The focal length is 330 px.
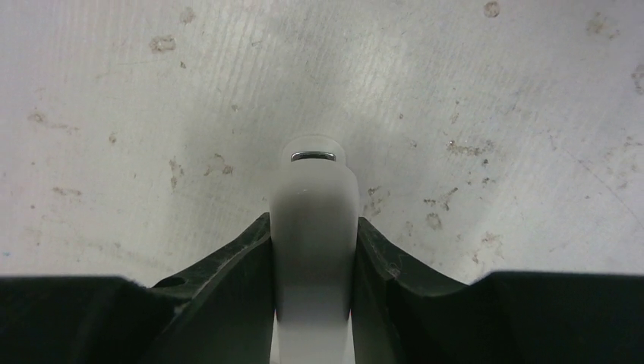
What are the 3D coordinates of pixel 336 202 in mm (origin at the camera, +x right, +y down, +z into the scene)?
(5, 6, 99)

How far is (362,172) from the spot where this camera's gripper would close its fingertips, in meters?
0.035

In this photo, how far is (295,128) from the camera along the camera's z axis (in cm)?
15.6

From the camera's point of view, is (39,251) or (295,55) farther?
(39,251)

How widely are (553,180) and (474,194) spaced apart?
0.039m

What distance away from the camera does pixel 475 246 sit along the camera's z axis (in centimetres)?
17.2

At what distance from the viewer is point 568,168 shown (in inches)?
6.28

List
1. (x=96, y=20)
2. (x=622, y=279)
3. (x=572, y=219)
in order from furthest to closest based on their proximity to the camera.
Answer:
(x=572, y=219) > (x=96, y=20) > (x=622, y=279)

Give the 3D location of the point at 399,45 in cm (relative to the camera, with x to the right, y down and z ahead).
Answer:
(3.5, -6.0, 14.5)

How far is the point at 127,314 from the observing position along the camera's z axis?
36 millimetres

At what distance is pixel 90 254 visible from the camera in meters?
0.177

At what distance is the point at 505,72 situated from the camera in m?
0.147

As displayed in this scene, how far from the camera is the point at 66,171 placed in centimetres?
16.4

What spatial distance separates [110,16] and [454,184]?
17.6 centimetres

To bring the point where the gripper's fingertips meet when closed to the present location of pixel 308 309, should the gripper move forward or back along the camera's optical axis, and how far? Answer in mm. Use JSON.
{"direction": "back", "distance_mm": 35}

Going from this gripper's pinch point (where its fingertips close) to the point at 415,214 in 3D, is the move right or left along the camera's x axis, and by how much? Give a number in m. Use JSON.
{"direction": "right", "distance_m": 0.052}

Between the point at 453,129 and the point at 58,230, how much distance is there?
209mm

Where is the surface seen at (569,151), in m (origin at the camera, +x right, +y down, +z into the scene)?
(0.120, -0.015, 0.157)

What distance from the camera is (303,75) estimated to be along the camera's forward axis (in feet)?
0.490

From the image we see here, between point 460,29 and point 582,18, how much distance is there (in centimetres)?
5.2

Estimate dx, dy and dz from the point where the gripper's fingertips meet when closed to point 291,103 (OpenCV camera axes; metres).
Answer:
(-0.010, -0.054, 0.004)

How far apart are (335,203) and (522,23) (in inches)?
4.73

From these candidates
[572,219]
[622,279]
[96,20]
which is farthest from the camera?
[572,219]

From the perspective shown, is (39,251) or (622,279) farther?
(39,251)

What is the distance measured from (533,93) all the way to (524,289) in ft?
0.491

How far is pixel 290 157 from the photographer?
158 mm
